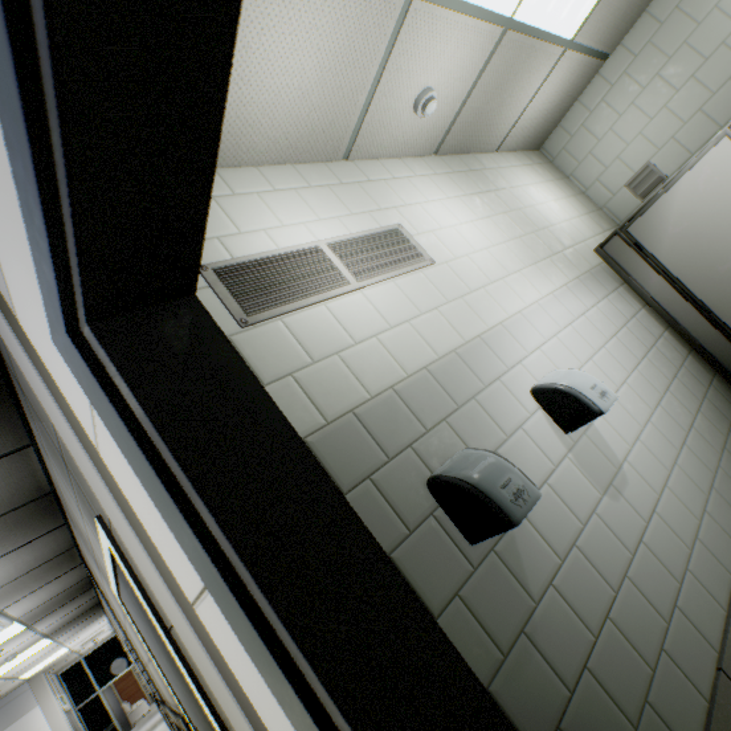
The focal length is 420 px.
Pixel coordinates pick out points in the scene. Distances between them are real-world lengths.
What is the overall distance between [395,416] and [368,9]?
6.25ft

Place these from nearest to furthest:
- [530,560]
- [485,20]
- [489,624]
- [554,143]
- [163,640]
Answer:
[489,624], [530,560], [163,640], [485,20], [554,143]

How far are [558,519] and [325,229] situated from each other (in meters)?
1.82

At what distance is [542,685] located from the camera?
1368 millimetres

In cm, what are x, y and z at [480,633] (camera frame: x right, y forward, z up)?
(39, 138, -91)

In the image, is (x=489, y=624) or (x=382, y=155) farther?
(x=382, y=155)

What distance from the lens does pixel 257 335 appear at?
1.71 metres

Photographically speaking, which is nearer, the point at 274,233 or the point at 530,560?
the point at 530,560

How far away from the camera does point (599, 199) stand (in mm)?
4517

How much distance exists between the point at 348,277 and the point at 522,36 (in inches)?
89.9

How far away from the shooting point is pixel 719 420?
2981 mm

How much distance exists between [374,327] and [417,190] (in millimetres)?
1466

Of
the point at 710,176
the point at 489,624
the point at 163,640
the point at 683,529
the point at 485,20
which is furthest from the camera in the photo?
the point at 710,176

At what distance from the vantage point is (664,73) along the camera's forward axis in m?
3.88

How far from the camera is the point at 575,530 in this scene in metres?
1.83

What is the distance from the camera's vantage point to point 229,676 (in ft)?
3.31

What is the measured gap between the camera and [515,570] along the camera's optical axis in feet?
5.19

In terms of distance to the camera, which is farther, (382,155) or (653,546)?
(382,155)

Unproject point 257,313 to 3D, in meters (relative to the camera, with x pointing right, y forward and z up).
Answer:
(-0.45, 1.76, 0.21)

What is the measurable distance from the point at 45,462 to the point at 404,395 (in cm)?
313

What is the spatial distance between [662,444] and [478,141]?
2.79m

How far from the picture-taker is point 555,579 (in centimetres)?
163

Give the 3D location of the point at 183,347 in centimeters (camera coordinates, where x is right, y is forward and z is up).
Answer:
(-33, 77, 3)
